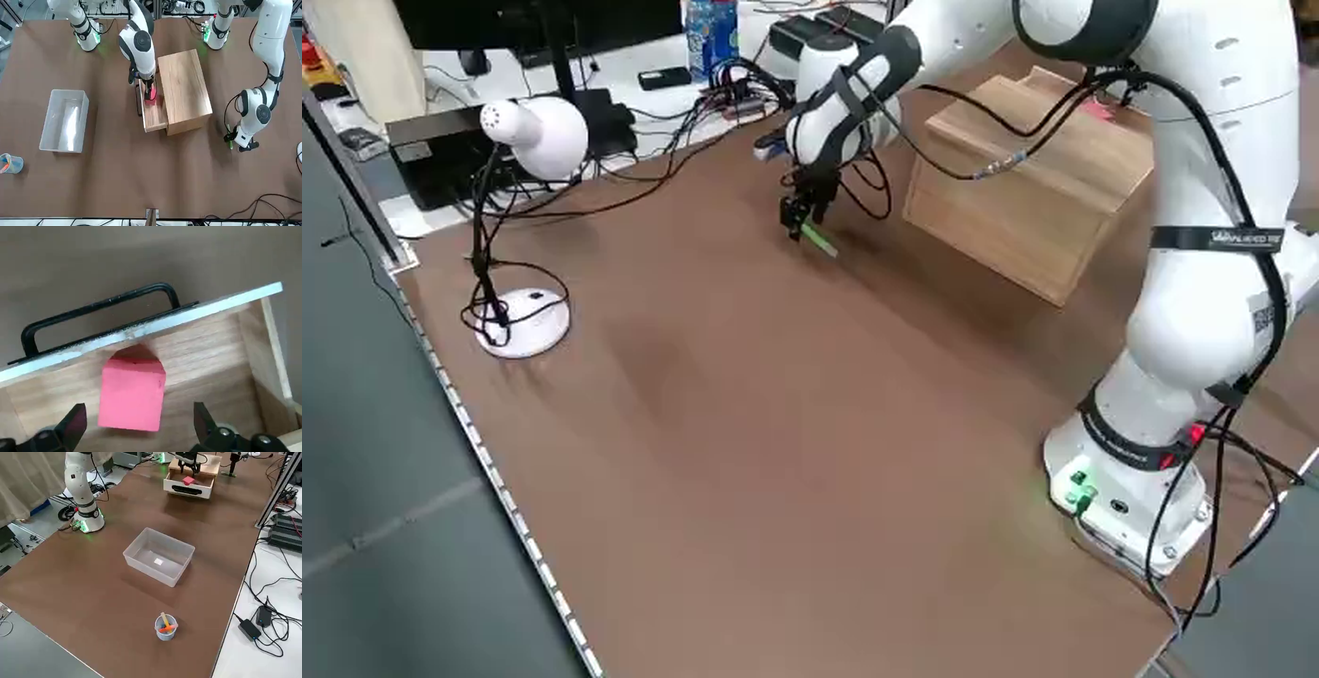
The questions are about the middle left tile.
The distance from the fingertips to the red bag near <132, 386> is 2.1 cm.
